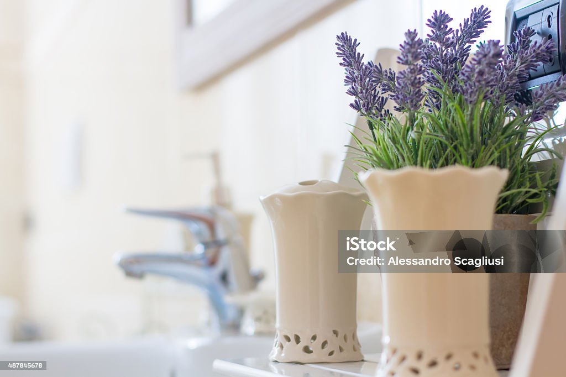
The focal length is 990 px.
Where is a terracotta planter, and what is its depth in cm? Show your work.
Position in the image: (508, 297)
Edge pixels: (501, 368), (514, 214)
Span in the image = √((514 - 501)² + (368 - 214)²) = 155 px
True span ≈ 8.8 cm
Depth = focal length · true span / span in the image = 990 · 8.8 / 155 = 56.2 cm
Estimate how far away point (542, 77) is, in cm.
66.2
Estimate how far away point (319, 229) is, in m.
0.63
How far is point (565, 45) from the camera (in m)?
0.65
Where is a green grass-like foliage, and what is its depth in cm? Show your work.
Position in the image: (464, 147)
Edge pixels: (354, 135), (556, 166)
Span in the image = √((556 - 354)² + (166 - 135)²) = 204 px
True span ≈ 11.9 cm
Depth = focal length · true span / span in the image = 990 · 11.9 / 204 = 57.8 cm
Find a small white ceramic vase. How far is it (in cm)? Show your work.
Position in the image: (313, 272)
Edge pixels: (312, 182), (315, 361)
Span in the image = √((315 - 312)² + (361 - 182)²) = 179 px
True span ≈ 11.6 cm
Depth = focal length · true span / span in the image = 990 · 11.6 / 179 = 64.2 cm
